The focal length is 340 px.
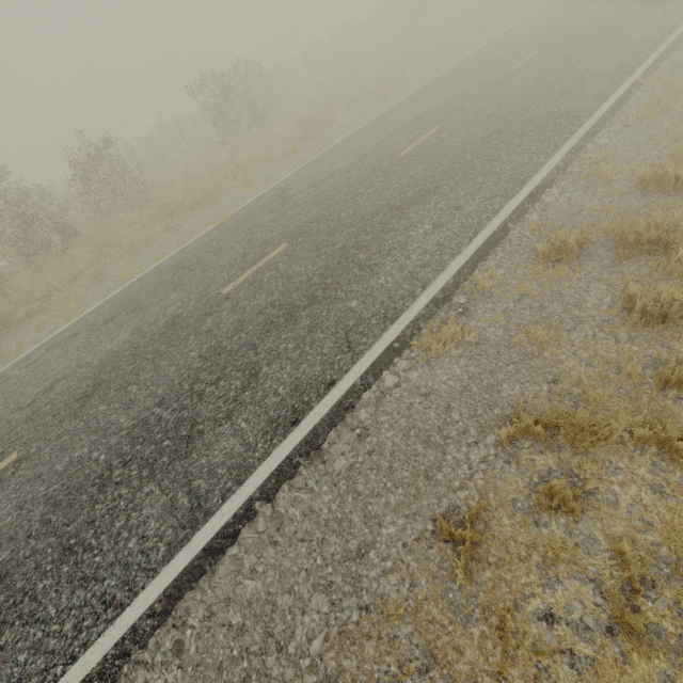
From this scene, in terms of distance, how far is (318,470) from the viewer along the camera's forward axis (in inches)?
156

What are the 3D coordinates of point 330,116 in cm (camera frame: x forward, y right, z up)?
(1345, -44, 885)

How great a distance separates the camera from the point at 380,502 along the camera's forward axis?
354 centimetres

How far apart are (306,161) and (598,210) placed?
8.99m

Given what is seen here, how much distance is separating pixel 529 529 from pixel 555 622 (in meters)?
0.64

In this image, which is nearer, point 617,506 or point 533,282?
point 617,506

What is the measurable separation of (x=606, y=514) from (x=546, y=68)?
1249cm

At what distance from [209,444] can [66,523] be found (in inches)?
75.7

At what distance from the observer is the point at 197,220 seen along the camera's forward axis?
432 inches

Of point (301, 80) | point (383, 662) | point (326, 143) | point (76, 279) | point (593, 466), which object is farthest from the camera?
point (301, 80)

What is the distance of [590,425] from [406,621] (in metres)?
2.42

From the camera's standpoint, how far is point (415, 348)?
15.4 feet

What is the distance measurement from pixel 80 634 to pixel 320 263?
5.81 meters

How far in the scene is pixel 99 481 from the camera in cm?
450

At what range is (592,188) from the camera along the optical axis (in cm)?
604

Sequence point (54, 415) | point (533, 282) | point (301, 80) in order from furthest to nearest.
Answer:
point (301, 80) → point (54, 415) → point (533, 282)

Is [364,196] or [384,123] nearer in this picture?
[364,196]

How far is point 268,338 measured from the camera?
18.0ft

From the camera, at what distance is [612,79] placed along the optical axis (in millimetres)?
8438

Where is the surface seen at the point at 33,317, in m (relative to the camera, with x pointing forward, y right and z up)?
(9.56, -8.62, 0.67)

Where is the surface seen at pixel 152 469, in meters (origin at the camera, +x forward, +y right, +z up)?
(4.41, -2.45, -1.65)

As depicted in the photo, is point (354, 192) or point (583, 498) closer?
point (583, 498)
